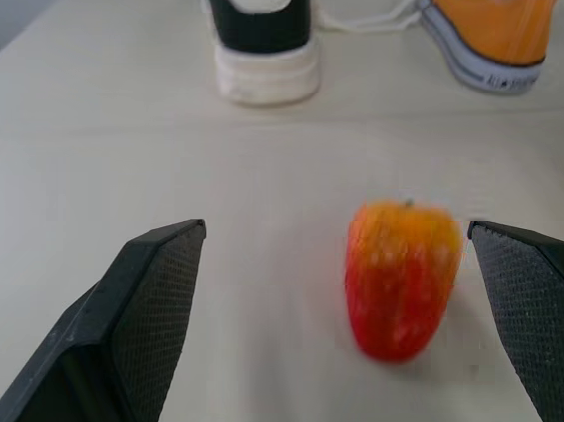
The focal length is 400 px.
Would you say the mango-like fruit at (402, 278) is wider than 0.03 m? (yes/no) yes
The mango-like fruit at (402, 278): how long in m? 0.069 m
